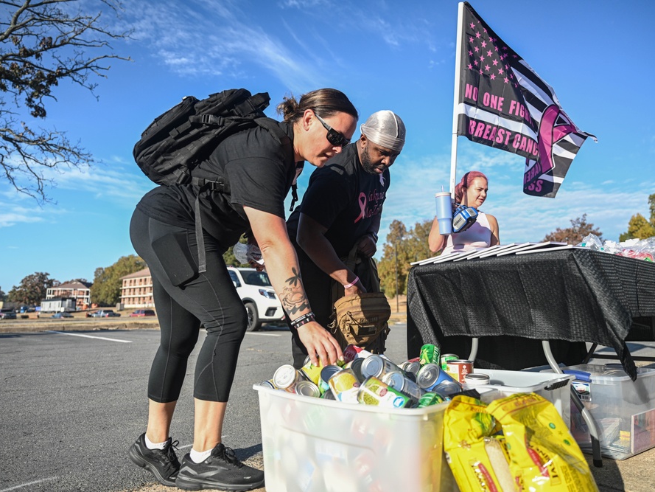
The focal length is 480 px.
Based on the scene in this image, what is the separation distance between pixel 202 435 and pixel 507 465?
111 cm

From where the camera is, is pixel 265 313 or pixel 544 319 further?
pixel 265 313

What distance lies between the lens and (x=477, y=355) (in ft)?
9.30

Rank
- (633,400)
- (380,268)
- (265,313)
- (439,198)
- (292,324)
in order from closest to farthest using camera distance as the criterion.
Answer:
(292,324)
(633,400)
(439,198)
(265,313)
(380,268)

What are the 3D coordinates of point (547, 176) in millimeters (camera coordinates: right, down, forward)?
(2478, -780, 5327)

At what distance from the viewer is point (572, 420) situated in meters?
2.11

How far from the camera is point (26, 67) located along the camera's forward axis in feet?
43.2

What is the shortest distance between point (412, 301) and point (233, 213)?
113cm

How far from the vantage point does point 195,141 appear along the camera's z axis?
1973mm

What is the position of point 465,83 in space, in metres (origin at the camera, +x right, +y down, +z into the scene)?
(1.20, -1.42, 4.15)

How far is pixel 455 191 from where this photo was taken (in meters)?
3.76

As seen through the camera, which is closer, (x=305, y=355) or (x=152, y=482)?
(x=152, y=482)

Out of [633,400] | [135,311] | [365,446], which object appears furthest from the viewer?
[135,311]

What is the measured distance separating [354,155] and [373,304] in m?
0.82

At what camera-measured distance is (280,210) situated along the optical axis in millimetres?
1756

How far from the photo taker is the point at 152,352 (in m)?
6.98

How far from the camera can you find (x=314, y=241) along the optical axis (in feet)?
7.94

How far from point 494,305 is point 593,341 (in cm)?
47

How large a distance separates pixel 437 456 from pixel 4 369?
551 cm

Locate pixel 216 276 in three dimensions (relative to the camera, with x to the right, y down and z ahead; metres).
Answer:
(-0.45, 0.12, 1.93)

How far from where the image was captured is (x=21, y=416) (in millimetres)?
3137

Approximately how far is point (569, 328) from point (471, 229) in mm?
1518
